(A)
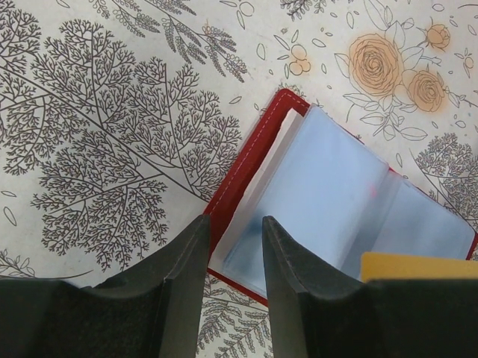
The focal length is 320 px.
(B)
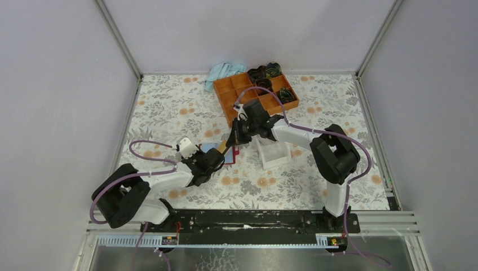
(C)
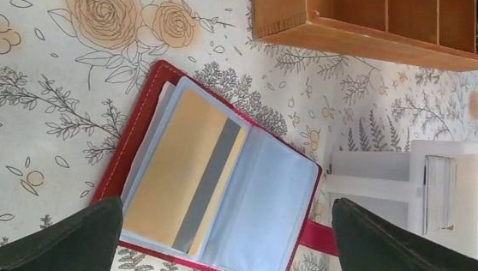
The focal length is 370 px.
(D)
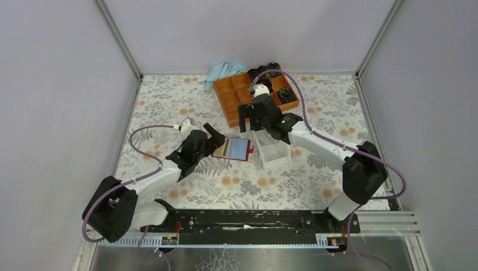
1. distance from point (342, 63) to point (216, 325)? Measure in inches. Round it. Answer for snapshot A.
6
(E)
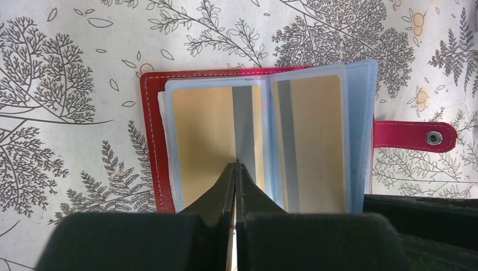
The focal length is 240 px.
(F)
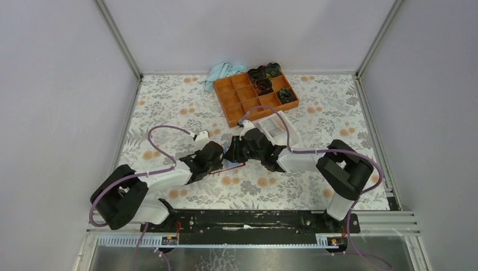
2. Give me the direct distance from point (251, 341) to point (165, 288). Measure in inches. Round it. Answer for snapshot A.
4
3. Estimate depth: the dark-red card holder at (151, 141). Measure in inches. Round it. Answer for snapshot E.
6
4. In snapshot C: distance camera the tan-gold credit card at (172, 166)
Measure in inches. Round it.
8
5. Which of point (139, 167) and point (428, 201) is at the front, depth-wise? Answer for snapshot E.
point (428, 201)
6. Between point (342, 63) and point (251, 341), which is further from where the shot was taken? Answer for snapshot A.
point (342, 63)
